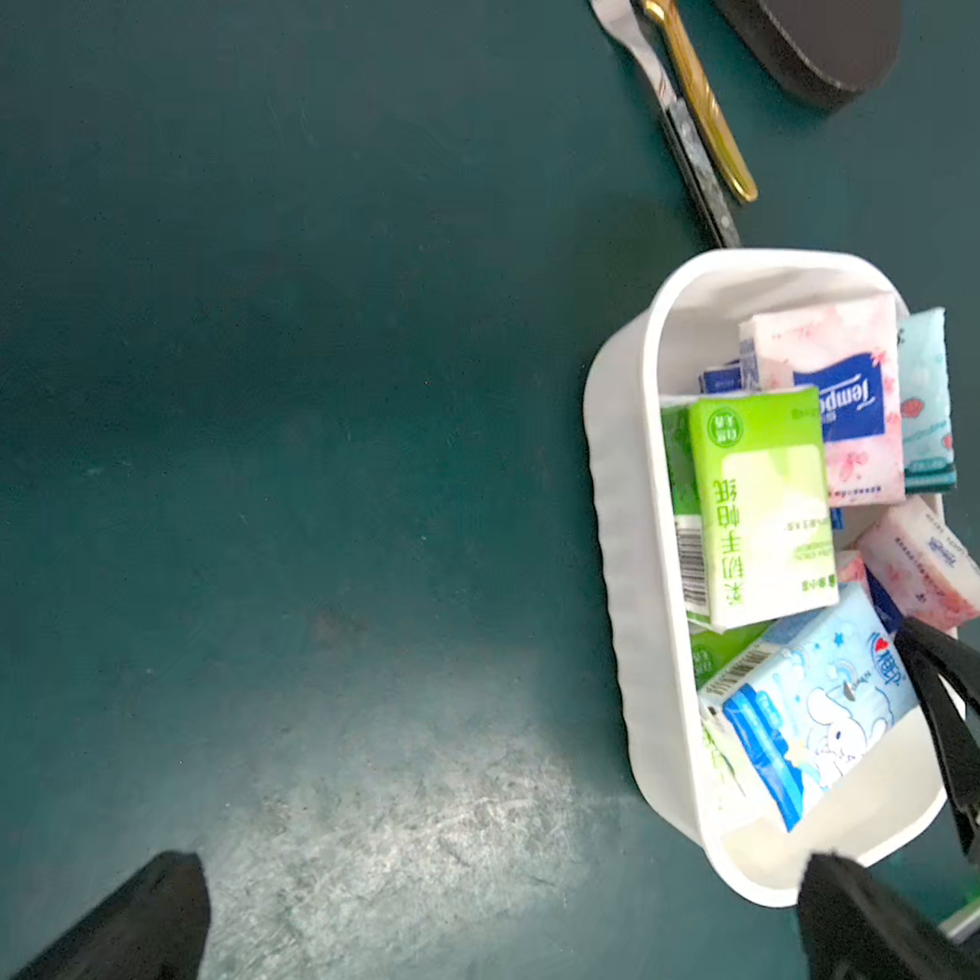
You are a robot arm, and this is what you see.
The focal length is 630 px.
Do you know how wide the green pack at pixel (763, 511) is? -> 5.1 centimeters
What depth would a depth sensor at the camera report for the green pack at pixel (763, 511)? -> 21.1 centimeters
